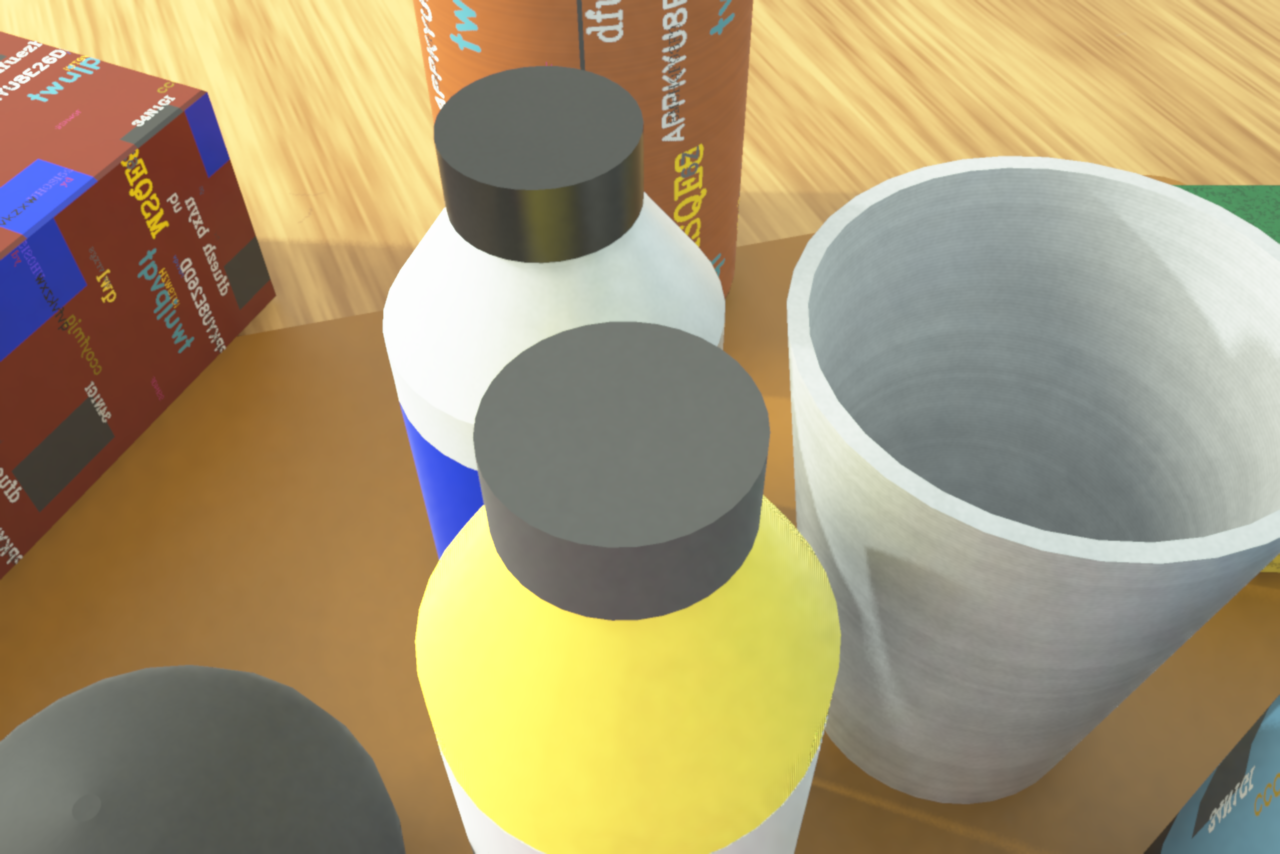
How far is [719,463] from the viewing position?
0.373ft

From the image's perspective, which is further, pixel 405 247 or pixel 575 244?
pixel 405 247

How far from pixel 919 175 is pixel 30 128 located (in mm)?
192

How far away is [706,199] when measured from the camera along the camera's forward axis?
0.266 meters

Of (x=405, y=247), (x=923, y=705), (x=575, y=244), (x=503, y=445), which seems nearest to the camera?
(x=503, y=445)

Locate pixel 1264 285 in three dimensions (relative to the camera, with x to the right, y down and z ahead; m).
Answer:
(0.094, -0.021, 0.174)

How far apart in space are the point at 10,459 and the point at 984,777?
20.6cm

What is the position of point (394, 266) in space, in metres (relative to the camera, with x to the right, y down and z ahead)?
(-0.068, -0.044, 0.320)

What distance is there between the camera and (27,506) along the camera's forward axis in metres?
0.253

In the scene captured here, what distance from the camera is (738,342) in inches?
11.78

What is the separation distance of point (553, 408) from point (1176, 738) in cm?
17.0

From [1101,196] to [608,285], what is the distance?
82 millimetres

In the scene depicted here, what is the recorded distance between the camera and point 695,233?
10.64 inches

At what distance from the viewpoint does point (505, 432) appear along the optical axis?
0.117 meters

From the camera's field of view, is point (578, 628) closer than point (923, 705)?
Yes

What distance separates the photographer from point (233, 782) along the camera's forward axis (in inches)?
6.10

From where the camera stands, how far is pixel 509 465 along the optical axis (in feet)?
0.373

